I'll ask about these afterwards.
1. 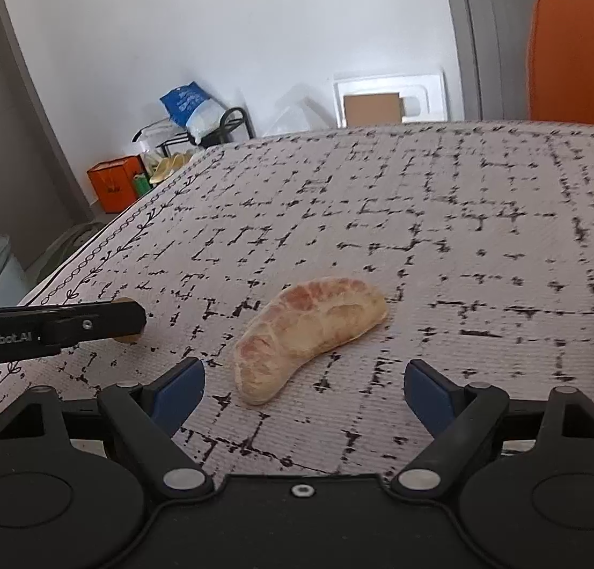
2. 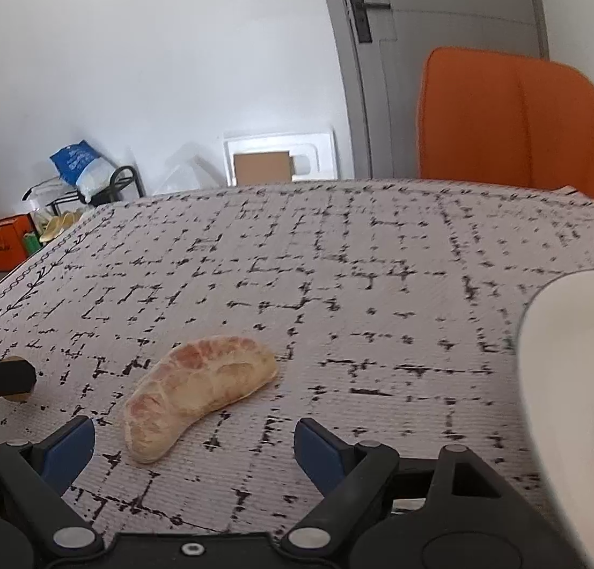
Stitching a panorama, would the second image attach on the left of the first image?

no

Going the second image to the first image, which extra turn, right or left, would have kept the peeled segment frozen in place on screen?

right

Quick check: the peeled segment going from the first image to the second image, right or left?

left

